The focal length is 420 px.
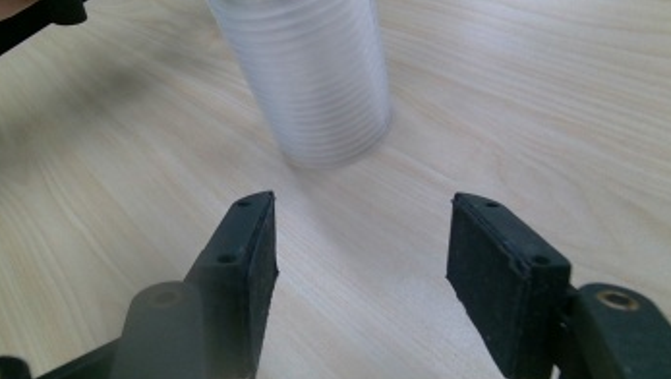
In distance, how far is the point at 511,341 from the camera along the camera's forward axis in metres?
0.076

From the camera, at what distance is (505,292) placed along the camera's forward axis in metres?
0.078

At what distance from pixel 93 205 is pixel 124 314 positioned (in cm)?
8.9

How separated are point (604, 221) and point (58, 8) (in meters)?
0.359

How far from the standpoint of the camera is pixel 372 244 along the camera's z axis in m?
0.195

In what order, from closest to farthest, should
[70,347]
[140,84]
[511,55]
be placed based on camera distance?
[70,347] < [511,55] < [140,84]

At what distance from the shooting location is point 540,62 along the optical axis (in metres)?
0.240

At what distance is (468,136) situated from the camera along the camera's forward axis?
0.220 m

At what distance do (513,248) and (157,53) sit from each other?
359 millimetres

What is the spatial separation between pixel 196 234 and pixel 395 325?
0.385ft

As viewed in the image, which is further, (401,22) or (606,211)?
(401,22)

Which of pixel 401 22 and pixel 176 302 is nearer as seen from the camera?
pixel 176 302

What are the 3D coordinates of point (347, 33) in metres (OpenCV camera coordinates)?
(0.005, -0.066, 0.179)

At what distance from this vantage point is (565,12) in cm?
26.1

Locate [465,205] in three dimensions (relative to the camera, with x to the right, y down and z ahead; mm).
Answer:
(30, 4, 98)

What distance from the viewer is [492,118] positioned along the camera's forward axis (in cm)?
22.4

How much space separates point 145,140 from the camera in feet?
0.938

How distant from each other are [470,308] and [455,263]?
0.015 m

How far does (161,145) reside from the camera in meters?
0.278

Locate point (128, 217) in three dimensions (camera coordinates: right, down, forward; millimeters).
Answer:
(-122, 17, 245)

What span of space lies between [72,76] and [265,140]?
0.773 feet

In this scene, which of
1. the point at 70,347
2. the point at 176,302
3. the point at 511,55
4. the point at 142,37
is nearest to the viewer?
the point at 176,302

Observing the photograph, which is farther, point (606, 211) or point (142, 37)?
point (142, 37)
